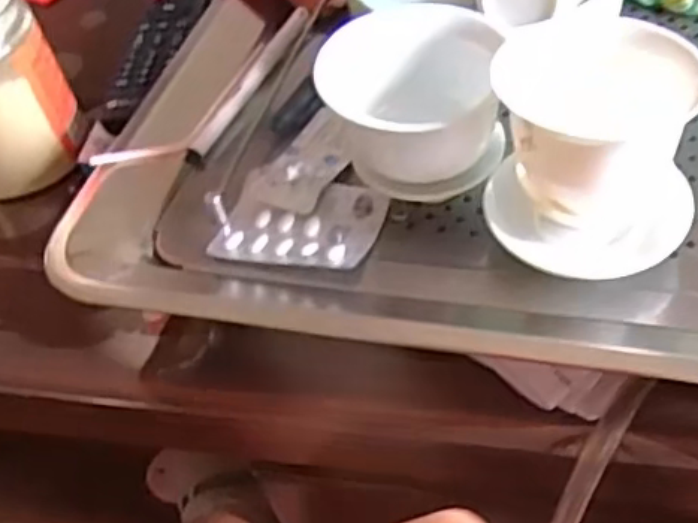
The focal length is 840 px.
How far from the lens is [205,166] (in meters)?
0.48

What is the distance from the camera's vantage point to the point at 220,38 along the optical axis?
54.6 cm

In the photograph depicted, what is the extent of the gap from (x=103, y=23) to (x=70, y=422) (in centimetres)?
30.2

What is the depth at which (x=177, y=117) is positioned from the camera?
49.6 cm

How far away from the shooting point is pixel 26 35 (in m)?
0.51

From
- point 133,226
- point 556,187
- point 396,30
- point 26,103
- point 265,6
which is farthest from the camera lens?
point 265,6

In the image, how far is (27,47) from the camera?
0.51 metres

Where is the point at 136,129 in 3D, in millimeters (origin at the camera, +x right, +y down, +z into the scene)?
(-118, -75, 492)

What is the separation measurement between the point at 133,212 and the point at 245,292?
0.256 ft

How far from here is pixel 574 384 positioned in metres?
0.39

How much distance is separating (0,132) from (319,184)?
20.9cm

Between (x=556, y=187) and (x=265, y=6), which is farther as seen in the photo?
(x=265, y=6)

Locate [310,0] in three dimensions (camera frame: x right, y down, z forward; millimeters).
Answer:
(-24, -168, 546)

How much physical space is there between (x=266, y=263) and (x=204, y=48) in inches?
7.27

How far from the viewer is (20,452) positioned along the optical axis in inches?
39.85

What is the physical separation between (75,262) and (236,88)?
14.3 centimetres

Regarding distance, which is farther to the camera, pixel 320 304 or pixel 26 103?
pixel 26 103

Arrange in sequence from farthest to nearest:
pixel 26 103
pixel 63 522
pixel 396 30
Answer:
pixel 63 522, pixel 26 103, pixel 396 30

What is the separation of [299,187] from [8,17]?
0.20 metres

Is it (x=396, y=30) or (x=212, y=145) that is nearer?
(x=396, y=30)

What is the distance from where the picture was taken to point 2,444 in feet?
3.29

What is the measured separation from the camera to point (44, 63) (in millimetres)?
523

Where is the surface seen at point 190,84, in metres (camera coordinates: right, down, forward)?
(-0.092, -0.105, 0.514)
